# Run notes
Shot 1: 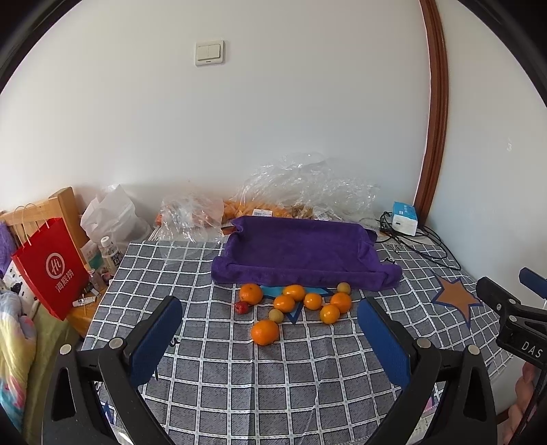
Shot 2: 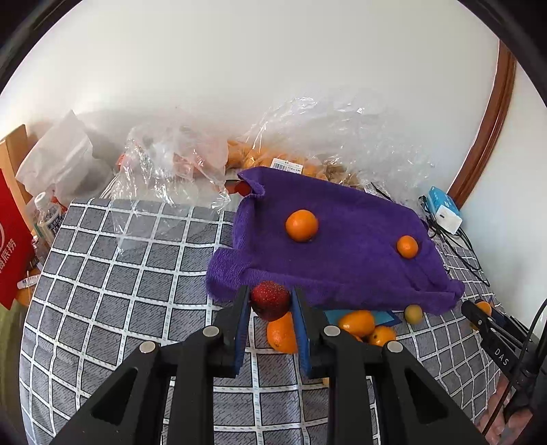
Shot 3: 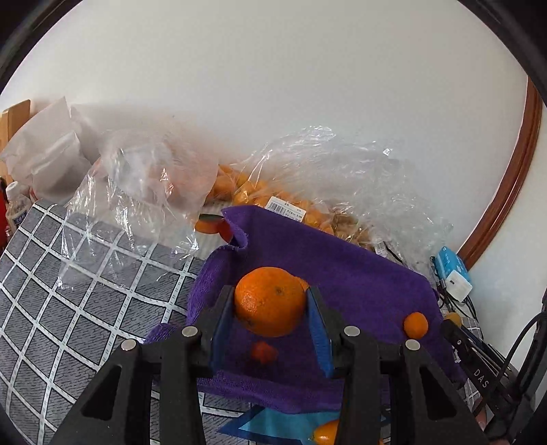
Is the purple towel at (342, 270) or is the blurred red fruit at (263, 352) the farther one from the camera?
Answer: The purple towel.
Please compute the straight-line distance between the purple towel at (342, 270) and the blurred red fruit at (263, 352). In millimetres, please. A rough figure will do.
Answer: About 176 mm.
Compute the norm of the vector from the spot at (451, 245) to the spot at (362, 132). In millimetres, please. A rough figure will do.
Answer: About 469 mm.
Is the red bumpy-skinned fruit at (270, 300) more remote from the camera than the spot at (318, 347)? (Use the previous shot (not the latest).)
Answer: Yes.
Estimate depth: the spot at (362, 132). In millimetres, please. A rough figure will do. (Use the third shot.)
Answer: About 325 mm.
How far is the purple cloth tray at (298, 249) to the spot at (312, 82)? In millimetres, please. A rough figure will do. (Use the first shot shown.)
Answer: About 498 mm.
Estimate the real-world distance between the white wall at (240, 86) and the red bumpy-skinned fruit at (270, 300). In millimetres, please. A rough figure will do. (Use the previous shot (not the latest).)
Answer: About 411 mm.
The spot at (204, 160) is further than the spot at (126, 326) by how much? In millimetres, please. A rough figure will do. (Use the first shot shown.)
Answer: About 327 mm.
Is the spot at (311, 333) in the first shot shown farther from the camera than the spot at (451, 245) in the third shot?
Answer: No.
